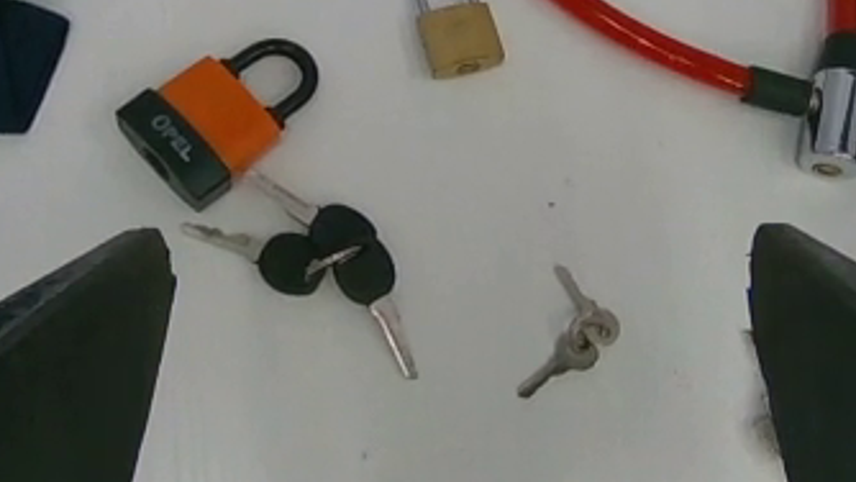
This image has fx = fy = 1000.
Q1. With the camera looking straight north, which compass direction, east or west, leads from the orange-and-black padlock near (203,126) toward the small brass padlock near (460,32)?
a. west
b. east
A1. b

Q2. After a horizontal flip of the picture, which one should I tell a viewer is the rightmost, the orange-and-black padlock near (203,126) or the small brass padlock near (460,32)?
a. the orange-and-black padlock
b. the small brass padlock
A2. a

